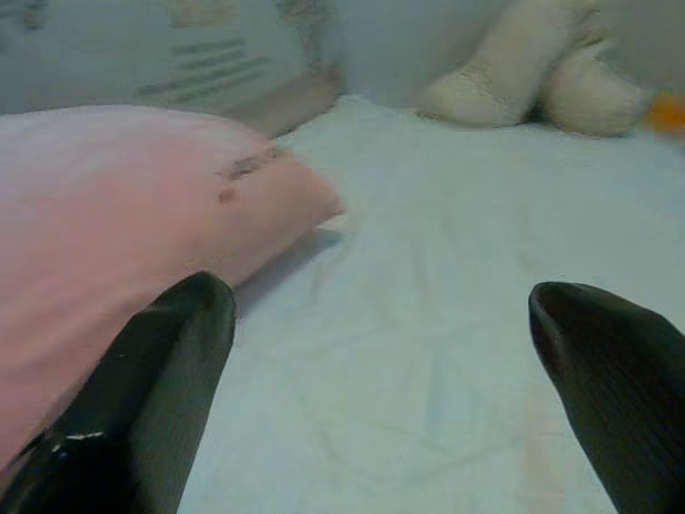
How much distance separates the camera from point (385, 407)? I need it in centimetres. ~28.4 centimetres
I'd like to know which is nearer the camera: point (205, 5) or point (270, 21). Point (205, 5)
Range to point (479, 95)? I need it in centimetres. ~96.3 centimetres
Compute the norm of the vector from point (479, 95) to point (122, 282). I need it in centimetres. ~90.5 centimetres
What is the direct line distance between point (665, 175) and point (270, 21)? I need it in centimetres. ~79.1 centimetres
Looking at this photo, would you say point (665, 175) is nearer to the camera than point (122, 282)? Nope
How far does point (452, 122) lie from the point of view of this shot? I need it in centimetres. ~95.3 centimetres
